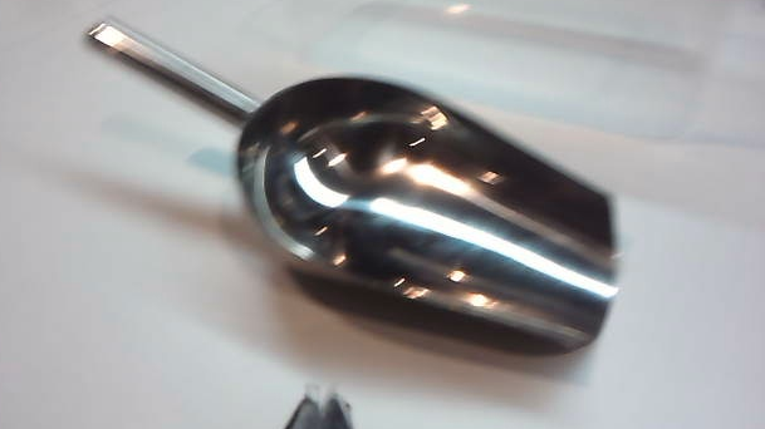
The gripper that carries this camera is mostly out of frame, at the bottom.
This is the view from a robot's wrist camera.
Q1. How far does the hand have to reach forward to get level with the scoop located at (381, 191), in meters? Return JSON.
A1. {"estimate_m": 0.145}

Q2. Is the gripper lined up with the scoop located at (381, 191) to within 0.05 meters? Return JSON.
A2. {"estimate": true}

